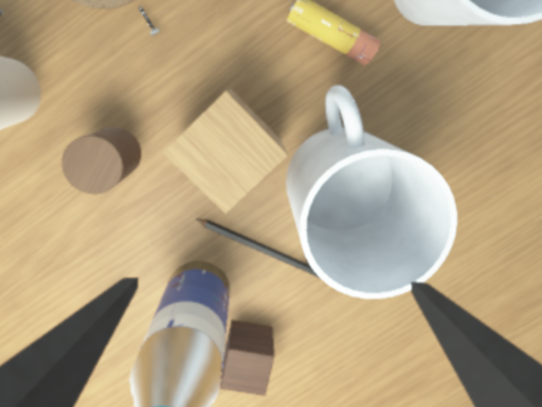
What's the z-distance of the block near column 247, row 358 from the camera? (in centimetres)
Somewhere near 32.5 cm.

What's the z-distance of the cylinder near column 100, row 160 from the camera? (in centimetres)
Somewhere near 25.6 cm.

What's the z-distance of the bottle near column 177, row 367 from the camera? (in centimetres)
Somewhere near 23.1 cm.

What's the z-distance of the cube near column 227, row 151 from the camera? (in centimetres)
Somewhere near 24.6 cm.

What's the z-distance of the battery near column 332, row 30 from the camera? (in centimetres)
Somewhere near 25.7 cm.

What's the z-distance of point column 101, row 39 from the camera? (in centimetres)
Somewhere near 27.0 cm.

